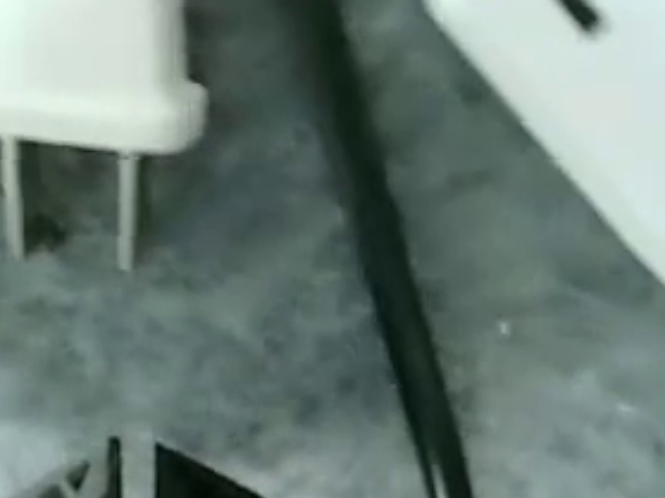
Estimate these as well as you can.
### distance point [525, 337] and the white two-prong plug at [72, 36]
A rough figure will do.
57 mm.

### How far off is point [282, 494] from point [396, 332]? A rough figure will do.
25 mm.

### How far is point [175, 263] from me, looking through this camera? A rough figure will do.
118 mm.

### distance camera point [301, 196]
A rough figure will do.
115 mm.

